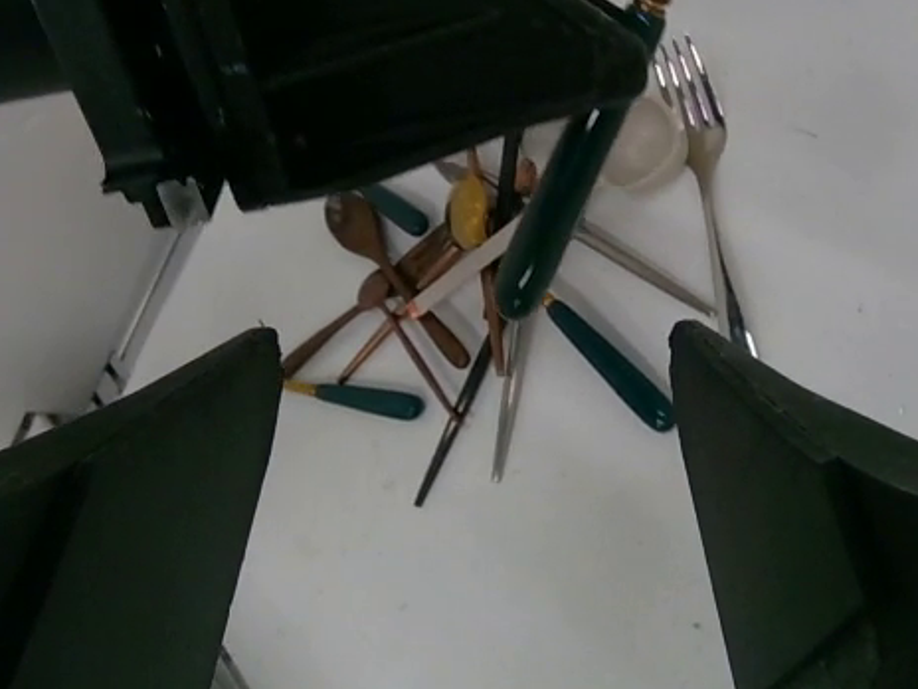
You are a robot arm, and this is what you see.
Say whether the arm needs to shift left or right to align with the silver fork @ column 707, row 135. right
how far ahead of the gripper tips is the silver fork @ column 707, row 135 along its axis approx. 19.4 cm
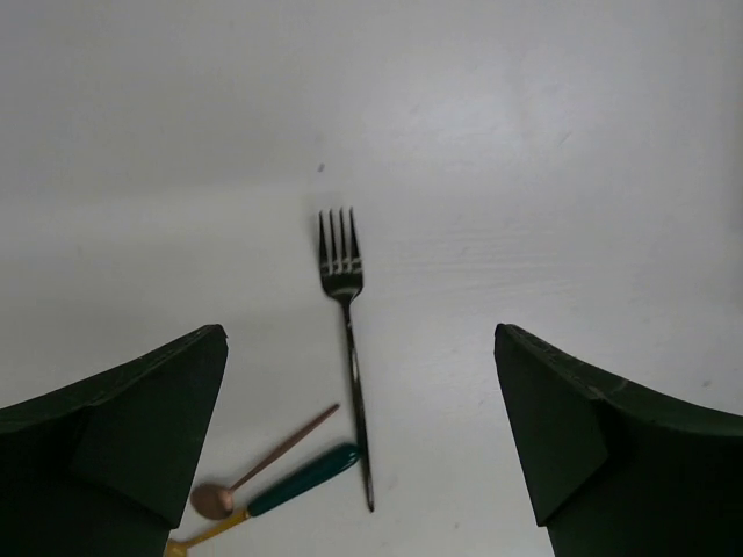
Say whether the arm needs to shift left or right to align with the dark fork @ column 343, row 265. left
how far ahead of the gripper tips is the dark fork @ column 343, row 265 along its axis approx. 10.6 cm
